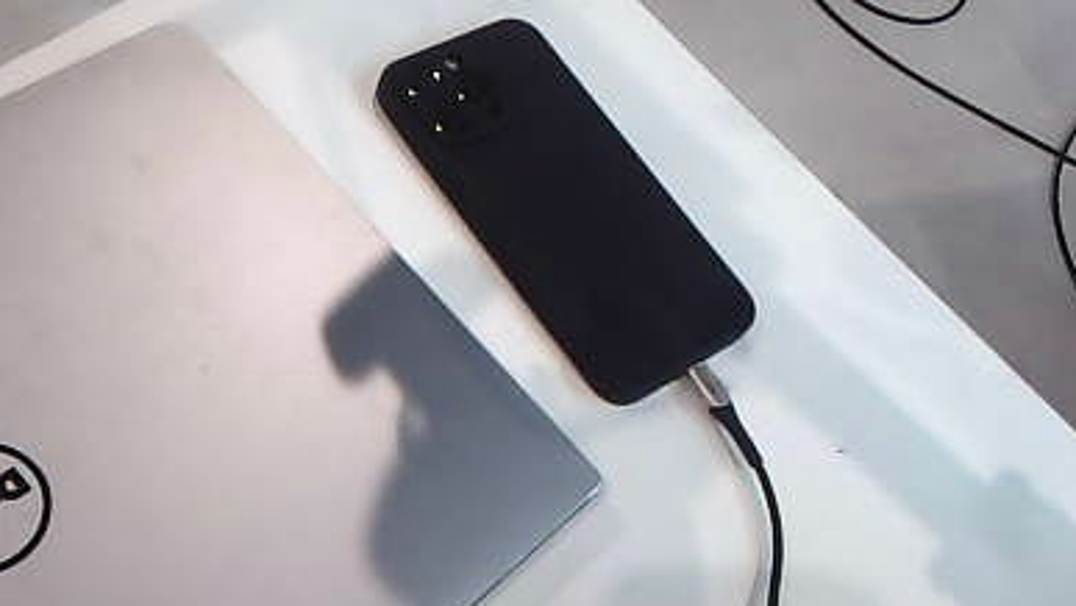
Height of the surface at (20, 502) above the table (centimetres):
2.0
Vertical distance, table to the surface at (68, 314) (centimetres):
2.0
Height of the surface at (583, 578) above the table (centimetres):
0.0
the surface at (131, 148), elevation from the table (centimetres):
2.0
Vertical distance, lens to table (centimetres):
37.8
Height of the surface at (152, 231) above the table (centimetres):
2.0
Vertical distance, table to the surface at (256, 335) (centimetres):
1.9
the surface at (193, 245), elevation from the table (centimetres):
1.9
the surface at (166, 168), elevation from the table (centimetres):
2.0
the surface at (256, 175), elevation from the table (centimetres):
2.0
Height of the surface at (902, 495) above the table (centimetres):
0.0
